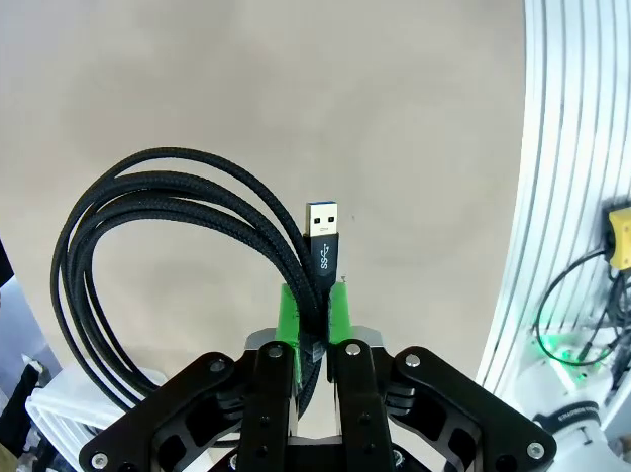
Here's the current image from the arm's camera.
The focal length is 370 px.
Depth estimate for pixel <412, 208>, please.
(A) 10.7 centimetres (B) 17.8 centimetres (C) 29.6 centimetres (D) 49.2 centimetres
(C)
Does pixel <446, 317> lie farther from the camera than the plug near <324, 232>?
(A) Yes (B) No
(A)
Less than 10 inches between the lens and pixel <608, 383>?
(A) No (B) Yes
(A)
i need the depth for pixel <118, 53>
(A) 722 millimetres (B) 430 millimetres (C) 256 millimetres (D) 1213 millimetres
(C)
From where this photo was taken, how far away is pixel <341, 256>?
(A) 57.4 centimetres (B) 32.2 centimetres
(B)
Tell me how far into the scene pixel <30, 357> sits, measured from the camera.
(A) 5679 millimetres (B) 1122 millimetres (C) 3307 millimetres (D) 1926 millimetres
(D)
